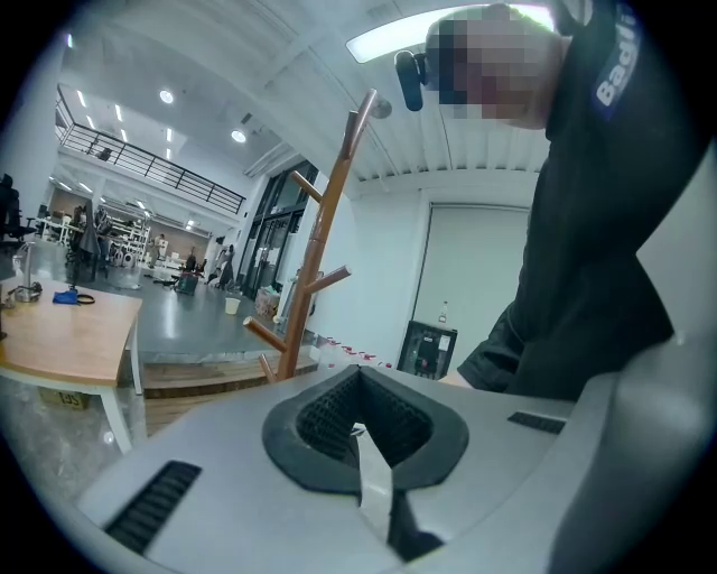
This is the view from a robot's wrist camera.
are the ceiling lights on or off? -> on
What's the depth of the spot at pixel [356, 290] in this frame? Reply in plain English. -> Close to 2.27 m.
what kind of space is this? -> It's a large indoor workshop or office with a high white ceiling and an upper level.
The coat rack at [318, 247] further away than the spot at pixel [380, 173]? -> no
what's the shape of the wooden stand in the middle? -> It's a tall pole with short pegs sticking out like branches.
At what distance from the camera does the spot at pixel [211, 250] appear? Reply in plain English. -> 5.04 m, roughly.
